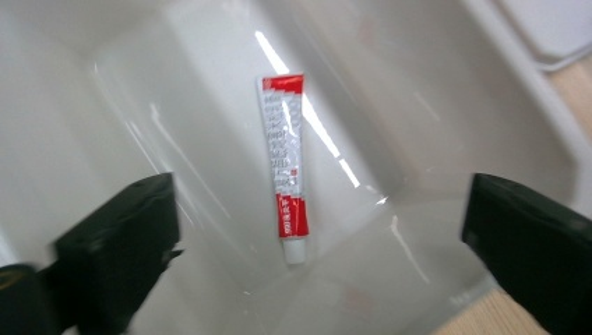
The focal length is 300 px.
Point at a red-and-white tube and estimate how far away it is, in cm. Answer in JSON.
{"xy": [279, 88], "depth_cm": 22.0}
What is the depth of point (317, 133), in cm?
22.2
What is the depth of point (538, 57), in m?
0.22
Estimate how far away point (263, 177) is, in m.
0.22
